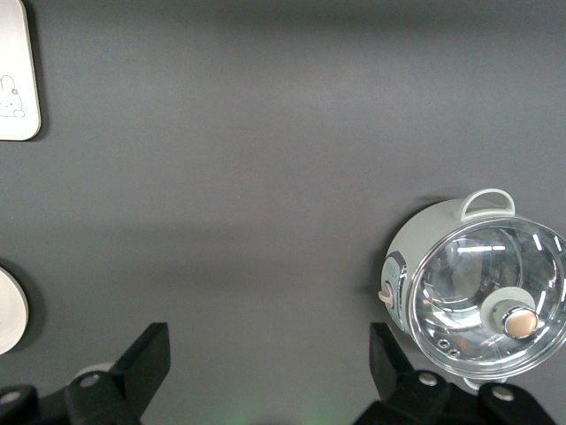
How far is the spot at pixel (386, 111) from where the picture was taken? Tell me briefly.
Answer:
The spot at pixel (386, 111) is at a depth of 0.539m.
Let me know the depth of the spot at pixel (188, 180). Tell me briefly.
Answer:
Measured from the camera, the spot at pixel (188, 180) is 0.567m away.
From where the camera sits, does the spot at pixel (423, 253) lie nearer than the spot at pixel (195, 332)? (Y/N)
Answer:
Y
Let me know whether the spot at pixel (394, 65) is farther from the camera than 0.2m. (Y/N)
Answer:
Y
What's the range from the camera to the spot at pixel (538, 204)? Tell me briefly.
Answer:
In this image, the depth of the spot at pixel (538, 204) is roughly 0.573m.
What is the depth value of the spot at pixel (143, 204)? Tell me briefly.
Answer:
The spot at pixel (143, 204) sits 0.577m from the camera.
